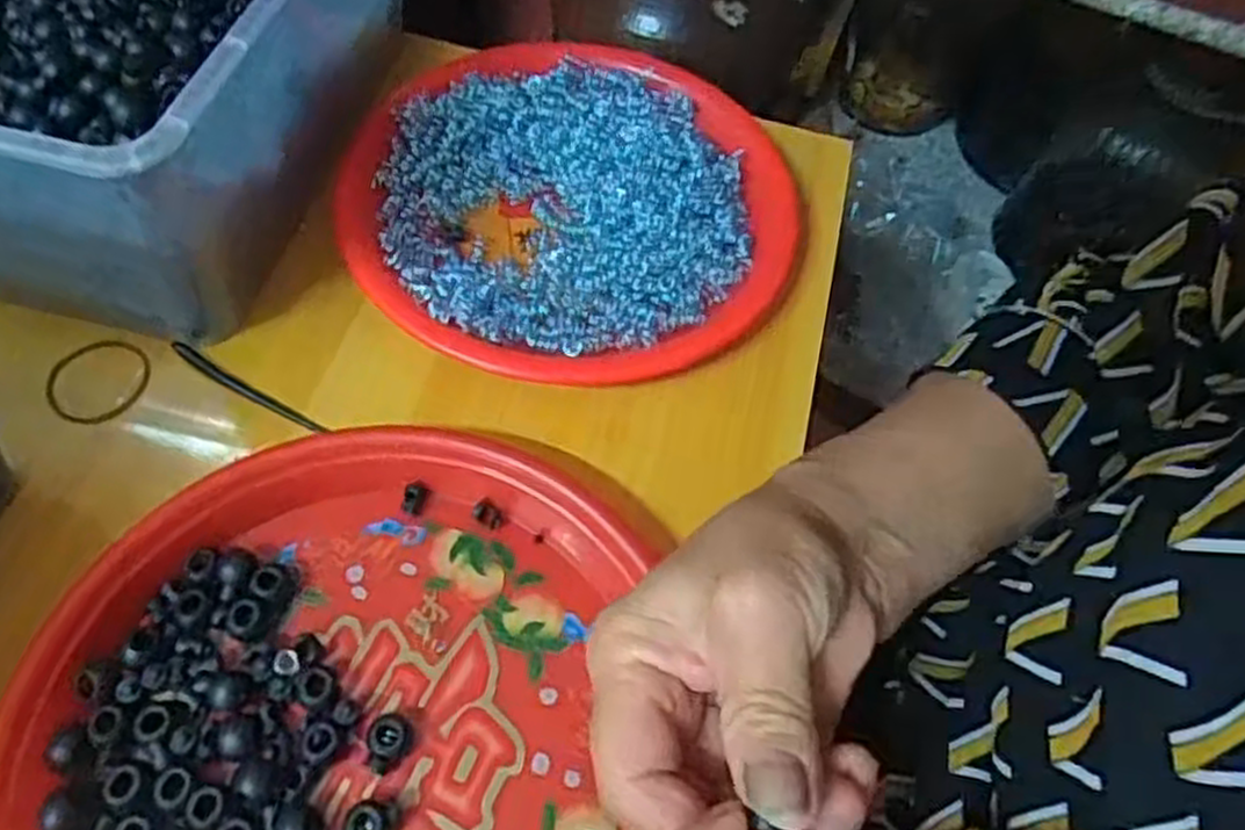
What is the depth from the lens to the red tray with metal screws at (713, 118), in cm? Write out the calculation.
Edge pixels: (333, 214), (802, 214)
Actual size across the line of sight ≈ 24.2 cm
Apparent size = 802 - 333 = 469 px
Focal length ≈ 880 px
Depth = focal length * actual size / apparent size = 880 * 24.2 / 469 = 45.4 cm
